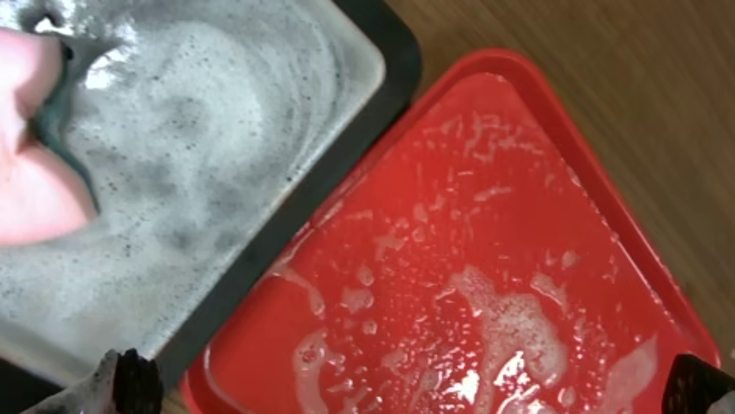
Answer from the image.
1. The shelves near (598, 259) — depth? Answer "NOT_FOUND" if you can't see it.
NOT_FOUND
2. Relative to the camera, is pixel (275, 339) farther off than pixel (176, 16)?
yes
3. distance camera pixel (602, 366)
Its depth is about 40.9 cm.
4. Find a red tray and give the pixel. Answer "NOT_FOUND" if you can't see it.
(662, 311)
